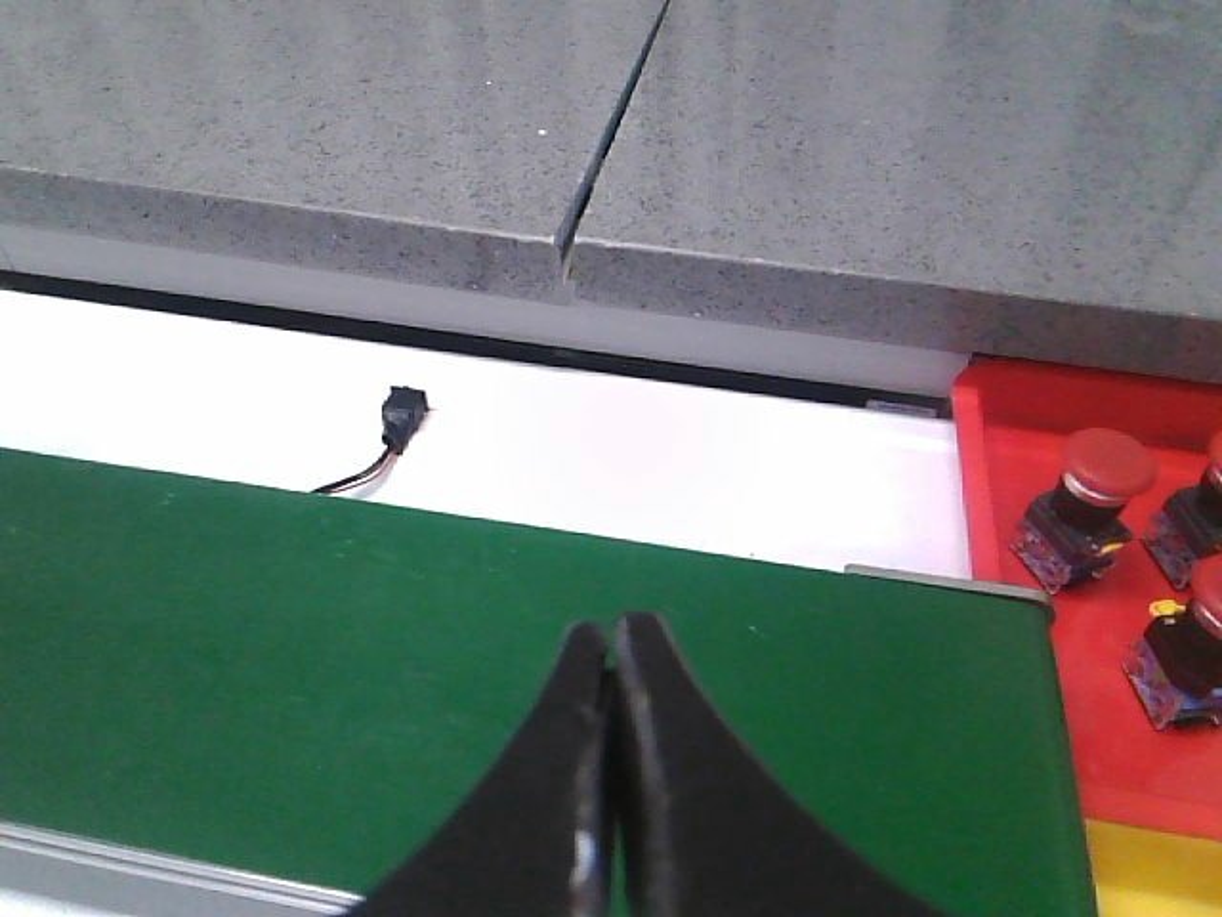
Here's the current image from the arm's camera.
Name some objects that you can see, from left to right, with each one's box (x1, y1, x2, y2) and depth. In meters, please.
green board: [0, 451, 1094, 917]; 0.334 m
gray stone slab: [0, 0, 661, 298]; 0.551 m
black cable connector: [311, 386, 430, 493]; 0.511 m
gray stone slab: [573, 0, 1222, 380]; 0.532 m
yellow bin: [1086, 820, 1222, 917]; 0.347 m

